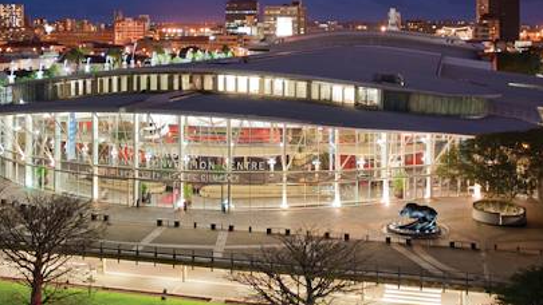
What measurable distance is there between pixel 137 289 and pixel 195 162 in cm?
1770

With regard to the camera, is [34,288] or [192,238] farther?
[192,238]

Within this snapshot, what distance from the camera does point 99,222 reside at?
53198 millimetres

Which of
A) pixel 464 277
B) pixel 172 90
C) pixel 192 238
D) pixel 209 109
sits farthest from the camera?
pixel 172 90

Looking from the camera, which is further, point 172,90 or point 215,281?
point 172,90

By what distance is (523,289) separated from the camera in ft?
80.2

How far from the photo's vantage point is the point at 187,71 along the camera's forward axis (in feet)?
235

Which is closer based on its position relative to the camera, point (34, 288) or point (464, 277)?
point (34, 288)

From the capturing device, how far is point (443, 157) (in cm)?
6036

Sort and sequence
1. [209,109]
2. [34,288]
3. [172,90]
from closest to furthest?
[34,288]
[209,109]
[172,90]

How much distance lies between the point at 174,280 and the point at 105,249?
181 inches

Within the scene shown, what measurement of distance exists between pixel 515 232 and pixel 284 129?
18830mm

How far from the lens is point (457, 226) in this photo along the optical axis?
173 feet

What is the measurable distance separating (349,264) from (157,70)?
37.5m

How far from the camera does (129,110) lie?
195 ft

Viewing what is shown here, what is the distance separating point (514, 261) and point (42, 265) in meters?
26.0

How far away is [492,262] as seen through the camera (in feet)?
143

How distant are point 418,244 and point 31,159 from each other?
114 feet

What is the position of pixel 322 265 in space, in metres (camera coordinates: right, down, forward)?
(2.13, 4.73, 31.98)

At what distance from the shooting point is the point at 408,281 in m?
40.0

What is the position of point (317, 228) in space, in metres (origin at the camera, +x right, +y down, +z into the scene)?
(3.12, 5.17, 52.15)

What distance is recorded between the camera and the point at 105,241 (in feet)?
158

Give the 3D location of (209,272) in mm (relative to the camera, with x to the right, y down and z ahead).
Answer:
(-3755, 7276, 46405)
